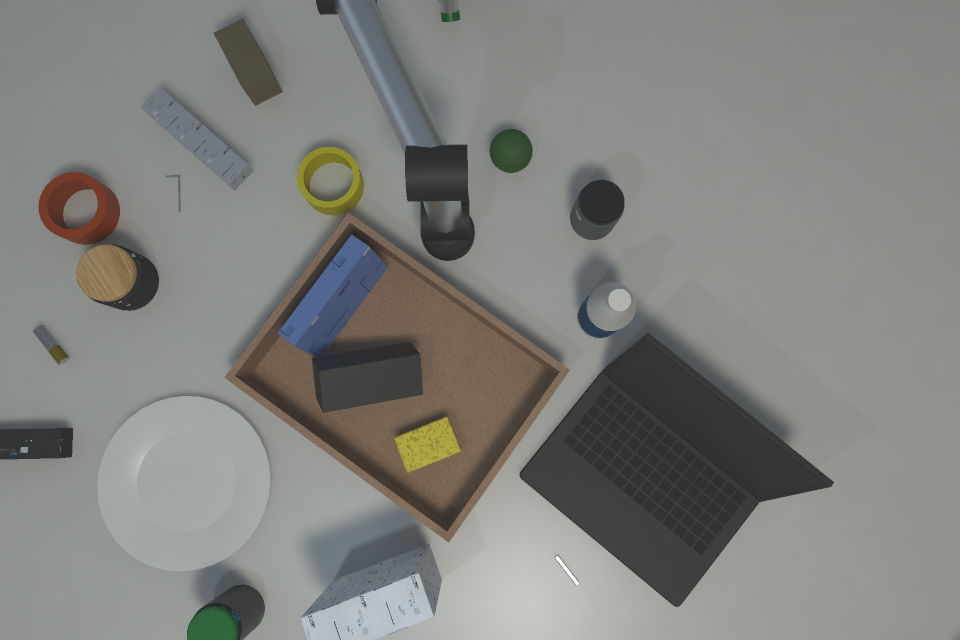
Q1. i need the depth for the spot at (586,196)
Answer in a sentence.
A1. The estimated depth of the spot at (586,196) from the camera is 1.18 metres.

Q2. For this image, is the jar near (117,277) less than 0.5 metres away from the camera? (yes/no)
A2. no

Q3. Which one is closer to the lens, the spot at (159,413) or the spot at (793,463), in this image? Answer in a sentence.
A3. Checking the spot at (159,413) against the spot at (793,463), the one with less depth is the spot at (793,463).

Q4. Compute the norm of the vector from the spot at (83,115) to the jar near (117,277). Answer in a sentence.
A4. The direct distance between the spot at (83,115) and the jar near (117,277) works out to 0.31 metres.

